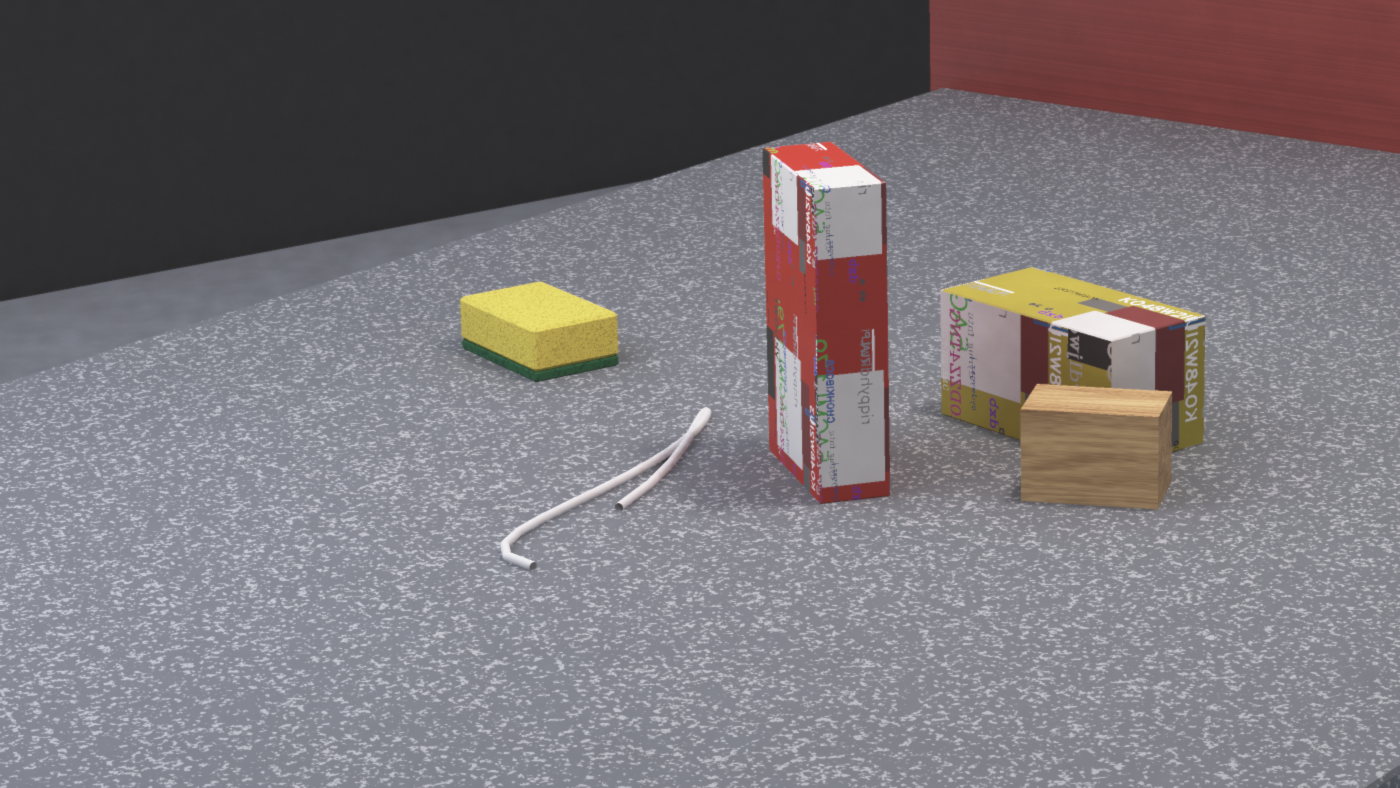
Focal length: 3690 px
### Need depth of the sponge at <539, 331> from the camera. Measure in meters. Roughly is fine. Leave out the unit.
2.1

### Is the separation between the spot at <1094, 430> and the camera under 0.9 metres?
nope

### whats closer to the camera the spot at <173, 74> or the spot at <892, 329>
spot at <892, 329>

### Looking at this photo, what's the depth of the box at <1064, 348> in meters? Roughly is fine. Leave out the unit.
2.0

